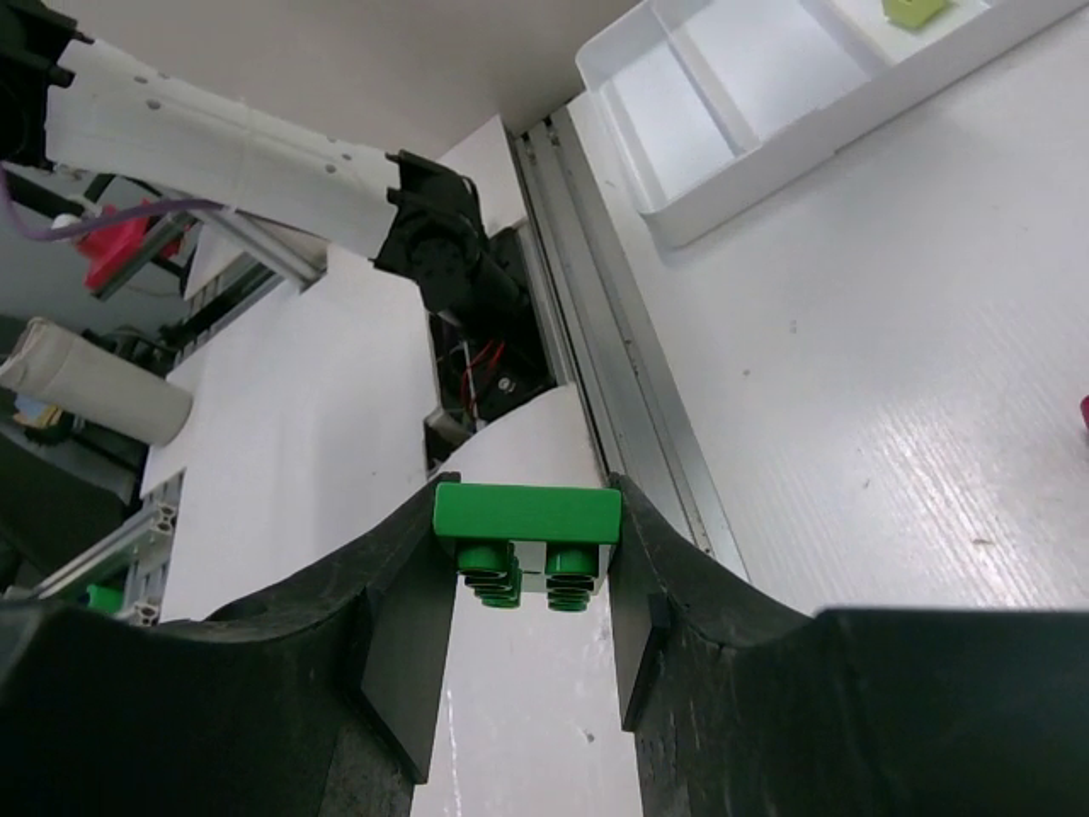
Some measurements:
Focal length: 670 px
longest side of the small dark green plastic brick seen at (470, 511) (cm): 3.2
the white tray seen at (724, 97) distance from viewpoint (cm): 54.4
